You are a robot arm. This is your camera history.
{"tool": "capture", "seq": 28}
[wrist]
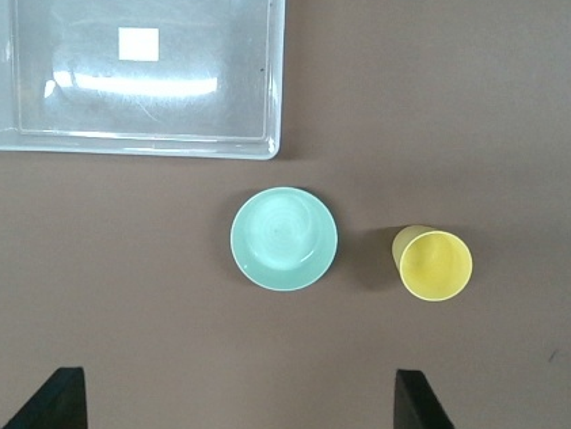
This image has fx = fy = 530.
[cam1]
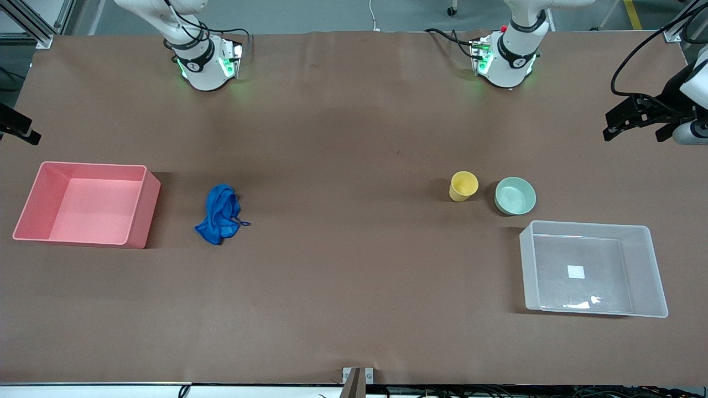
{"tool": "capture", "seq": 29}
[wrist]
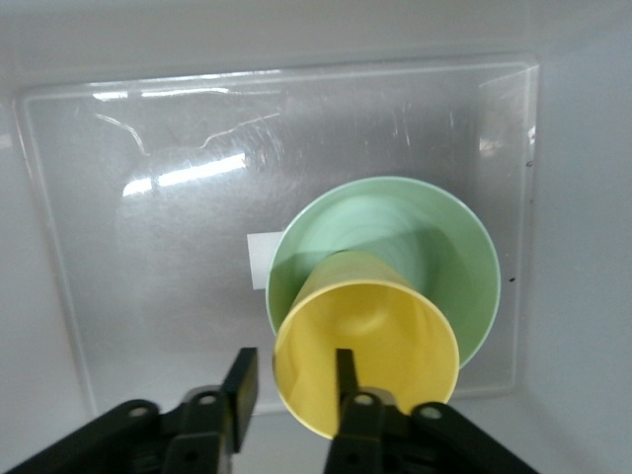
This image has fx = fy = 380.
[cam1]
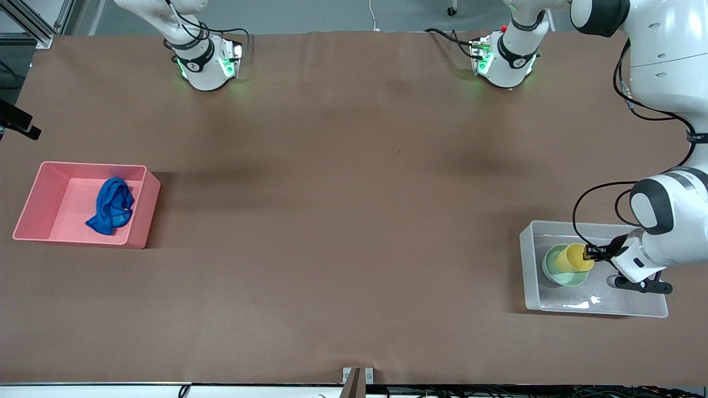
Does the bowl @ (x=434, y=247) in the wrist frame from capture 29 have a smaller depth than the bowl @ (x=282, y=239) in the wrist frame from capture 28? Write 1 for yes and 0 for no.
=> 1
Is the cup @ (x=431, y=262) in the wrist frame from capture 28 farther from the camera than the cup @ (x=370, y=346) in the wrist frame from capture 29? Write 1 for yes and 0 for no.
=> 1
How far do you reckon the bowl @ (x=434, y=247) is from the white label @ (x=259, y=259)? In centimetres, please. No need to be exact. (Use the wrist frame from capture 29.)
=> 11 cm
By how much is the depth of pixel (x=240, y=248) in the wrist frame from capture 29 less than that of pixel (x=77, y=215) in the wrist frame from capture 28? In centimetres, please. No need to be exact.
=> 39 cm
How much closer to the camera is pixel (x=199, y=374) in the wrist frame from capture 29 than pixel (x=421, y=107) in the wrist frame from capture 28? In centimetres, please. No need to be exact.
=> 36 cm
